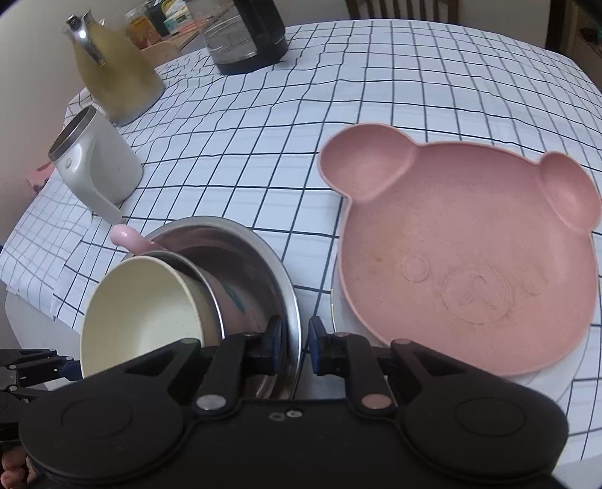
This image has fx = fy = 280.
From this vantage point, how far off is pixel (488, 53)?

0.289 metres.

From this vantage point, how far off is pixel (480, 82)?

0.265 metres.

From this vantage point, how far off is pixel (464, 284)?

0.163 metres.

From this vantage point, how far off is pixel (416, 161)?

0.182 metres.

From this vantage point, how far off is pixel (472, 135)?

0.235 metres.

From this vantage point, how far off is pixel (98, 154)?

0.258 metres.

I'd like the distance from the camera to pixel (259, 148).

0.299 metres.

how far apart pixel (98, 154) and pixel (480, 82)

0.503 metres.

